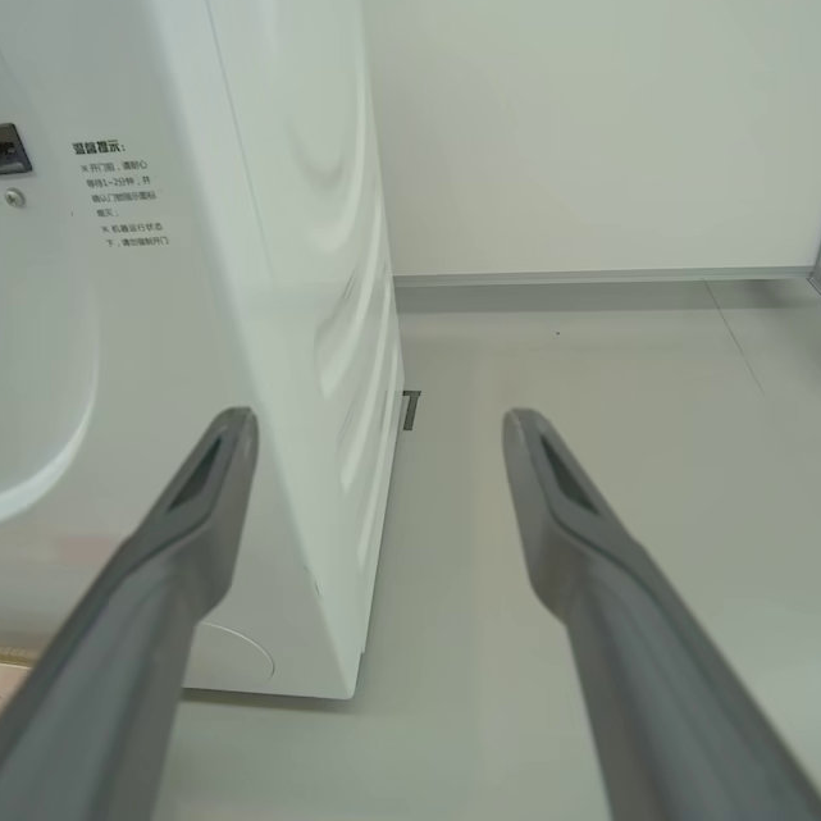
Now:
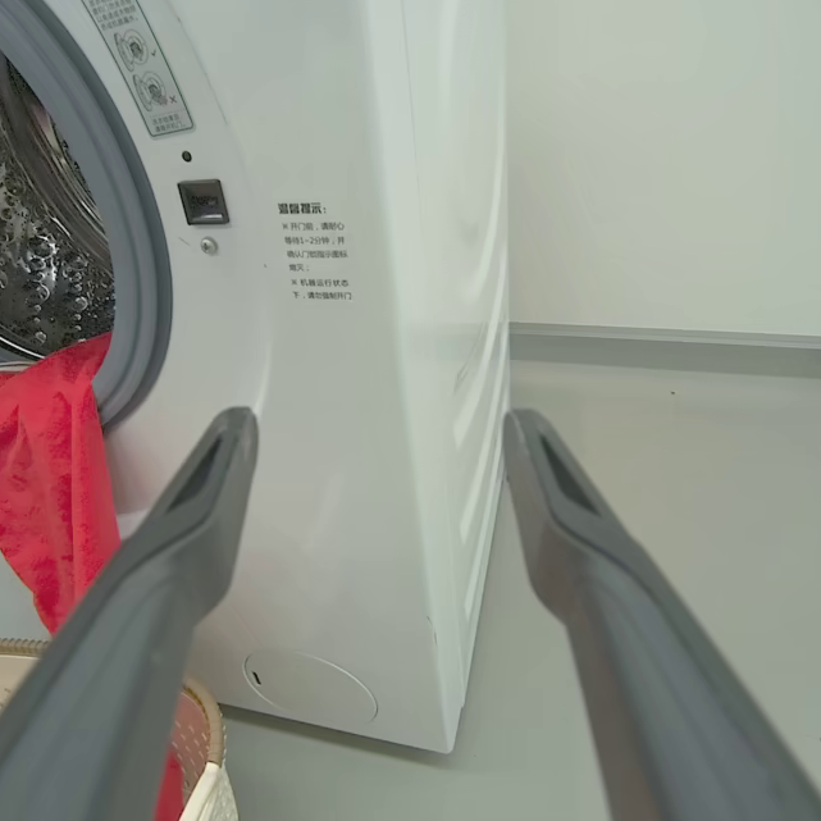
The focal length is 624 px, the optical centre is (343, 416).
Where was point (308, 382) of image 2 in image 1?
[140, 336]
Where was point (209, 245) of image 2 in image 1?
[14, 197]
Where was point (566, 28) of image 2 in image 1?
out of view
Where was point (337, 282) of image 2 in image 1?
[150, 226]
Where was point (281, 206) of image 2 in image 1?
[76, 146]
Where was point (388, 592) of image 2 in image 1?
[264, 547]
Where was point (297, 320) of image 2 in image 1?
[117, 270]
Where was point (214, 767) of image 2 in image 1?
hidden
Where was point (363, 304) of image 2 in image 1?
[181, 247]
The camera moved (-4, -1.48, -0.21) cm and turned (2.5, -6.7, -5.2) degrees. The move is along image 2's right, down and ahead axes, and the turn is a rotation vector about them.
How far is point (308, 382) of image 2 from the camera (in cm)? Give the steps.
Same point in image 1: (140, 336)
Lens distortion: small
Corrected for the turn = (140, 336) rotated by (-2.5, 6.7, 5.2) degrees = (225, 351)
Parallax in x = 225 - 308 = -83 px
Pixels from centre = 225 - 343 = -118 px
Depth = (focal length * move right - pixels from centre * move ahead) / parallax = (624 * (-4) - (-118) * (-0.21)) / (-83) = (-2496 - 24.78) / (-83) = -2520.78 / (-83) = 30.4 cm
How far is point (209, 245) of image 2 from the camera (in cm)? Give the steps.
Same point in image 1: (14, 197)
Lens distortion: small
Corrected for the turn = (14, 197) rotated by (-2.5, 6.7, 5.2) degrees = (124, 213)
Parallax in x = 124 - 209 = -85 px
Pixels from centre = 124 - 343 = -219 px
Depth = (focal length * move right - pixels from centre * move ahead) / parallax = (624 * (-4) - (-219) * (-0.21)) / (-85) = (-2496 - 45.99) / (-85) = -2541.99 / (-85) = 29.9 cm
